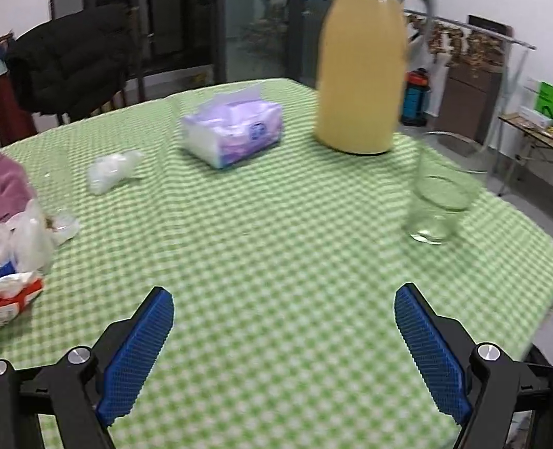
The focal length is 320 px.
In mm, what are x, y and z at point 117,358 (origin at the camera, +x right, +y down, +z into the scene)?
(-43, 36, 73)

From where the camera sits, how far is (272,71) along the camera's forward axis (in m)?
2.298

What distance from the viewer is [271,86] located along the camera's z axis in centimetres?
76.2

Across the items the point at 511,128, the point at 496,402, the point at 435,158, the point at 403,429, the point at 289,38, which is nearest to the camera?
the point at 496,402

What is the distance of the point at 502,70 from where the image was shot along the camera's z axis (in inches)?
57.37

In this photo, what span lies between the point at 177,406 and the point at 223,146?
0.325 metres

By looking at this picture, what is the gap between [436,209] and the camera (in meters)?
0.311

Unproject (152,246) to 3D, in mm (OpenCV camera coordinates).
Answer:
(-133, 25, 327)

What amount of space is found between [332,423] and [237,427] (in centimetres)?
6.7

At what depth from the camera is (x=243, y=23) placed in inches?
76.31

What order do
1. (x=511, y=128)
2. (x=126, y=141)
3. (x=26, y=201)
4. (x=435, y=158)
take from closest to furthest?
(x=435, y=158) < (x=26, y=201) < (x=126, y=141) < (x=511, y=128)

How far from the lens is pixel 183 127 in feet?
1.506

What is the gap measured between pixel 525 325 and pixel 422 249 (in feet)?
0.485

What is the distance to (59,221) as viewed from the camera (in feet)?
1.070

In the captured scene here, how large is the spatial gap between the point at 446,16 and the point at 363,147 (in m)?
2.395

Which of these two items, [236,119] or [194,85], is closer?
[236,119]

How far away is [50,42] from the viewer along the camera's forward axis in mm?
751

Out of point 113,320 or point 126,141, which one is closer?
point 113,320

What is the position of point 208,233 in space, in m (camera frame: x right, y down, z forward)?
(-0.074, 0.010, 0.347)

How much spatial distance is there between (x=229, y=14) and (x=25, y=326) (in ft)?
7.308

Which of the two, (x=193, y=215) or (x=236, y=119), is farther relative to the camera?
(x=236, y=119)

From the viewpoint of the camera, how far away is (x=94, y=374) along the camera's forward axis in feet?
0.223

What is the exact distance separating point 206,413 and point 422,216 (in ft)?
0.938
